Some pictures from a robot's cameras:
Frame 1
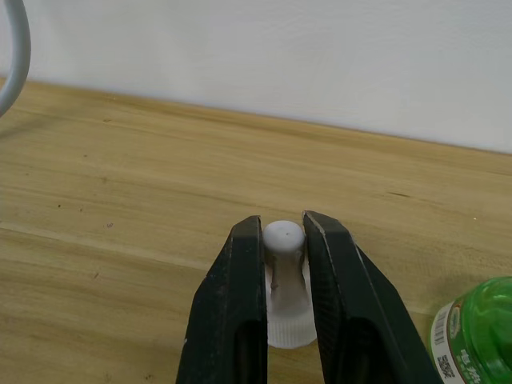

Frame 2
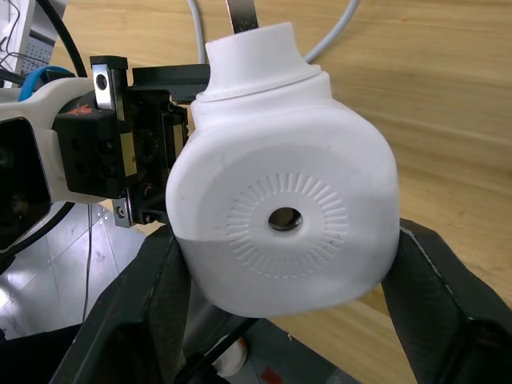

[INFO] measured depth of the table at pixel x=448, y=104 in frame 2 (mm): 219
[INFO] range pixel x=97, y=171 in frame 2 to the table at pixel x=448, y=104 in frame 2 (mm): 228
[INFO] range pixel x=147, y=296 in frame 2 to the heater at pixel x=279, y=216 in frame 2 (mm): 36
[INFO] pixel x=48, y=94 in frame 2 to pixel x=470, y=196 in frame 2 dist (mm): 248
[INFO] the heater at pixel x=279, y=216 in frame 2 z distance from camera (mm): 81
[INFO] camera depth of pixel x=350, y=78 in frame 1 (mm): 245
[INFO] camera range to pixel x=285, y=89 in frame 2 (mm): 69
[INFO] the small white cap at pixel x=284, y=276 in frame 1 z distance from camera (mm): 95
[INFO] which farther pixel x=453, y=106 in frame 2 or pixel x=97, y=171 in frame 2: pixel x=453, y=106 in frame 2
